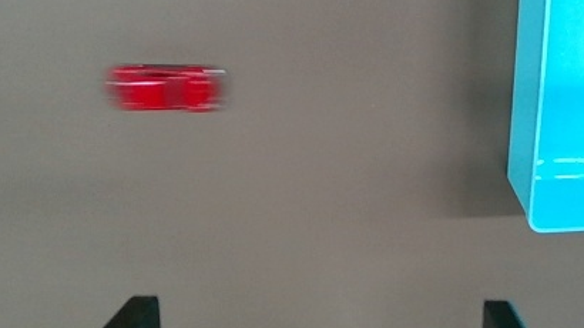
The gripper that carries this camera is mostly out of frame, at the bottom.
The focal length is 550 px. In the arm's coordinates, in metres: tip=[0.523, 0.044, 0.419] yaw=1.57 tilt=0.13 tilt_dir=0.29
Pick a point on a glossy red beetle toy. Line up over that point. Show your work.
Glossy red beetle toy: pixel (138, 87)
Where the gripper would land: (332, 77)
Gap right in the picture ≈ -0.189 m
Gap up in the picture ≈ -0.006 m
Picture right, in the arm's axes = (cos(yaw), sin(yaw)) = (cos(1.57), sin(1.57)) = (0.001, 1.000)
Picture up, in the arm's axes = (-sin(yaw), cos(yaw)) = (-1.000, 0.001)
Move = gap right × picture right + gap up × picture up = -0.189 × (0.001, 1.000) + (-0.006) × (-1.000, 0.001) = (0.006, -0.189) m
Goal = tip + move = (0.523, 0.044) + (0.006, -0.189) = (0.529, -0.145) m
Length of the move = √(0.006² + (-0.189)²) = 0.189 m
Lined up before moving (within 0.02 m)? 0.189 ≥ 0.02, so no
